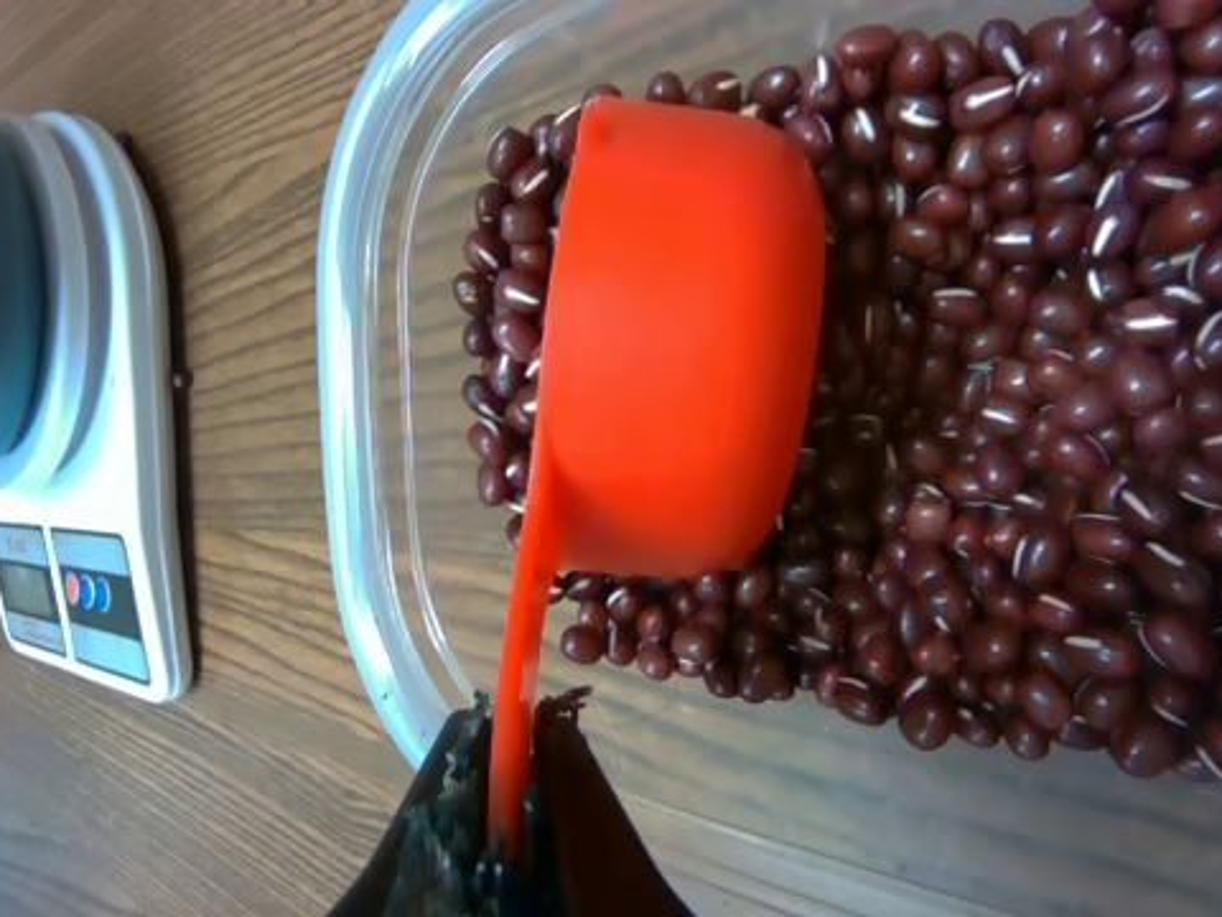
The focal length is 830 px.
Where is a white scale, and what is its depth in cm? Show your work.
Location: (77, 495)
Endpoints: (54, 112), (92, 682)
Size in pixels = sqrt((92 - 54)^2 + (682 - 112)^2) = 571 px
Physical size ≈ 21.4 cm
Depth = focal length * physical size / size in pixels = 830 * 21.4 / 571 = 31.1 cm
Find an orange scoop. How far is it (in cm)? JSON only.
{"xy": [683, 304], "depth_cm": 8.9}
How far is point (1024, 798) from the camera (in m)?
0.131
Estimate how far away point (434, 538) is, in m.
0.216
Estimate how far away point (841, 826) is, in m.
0.150
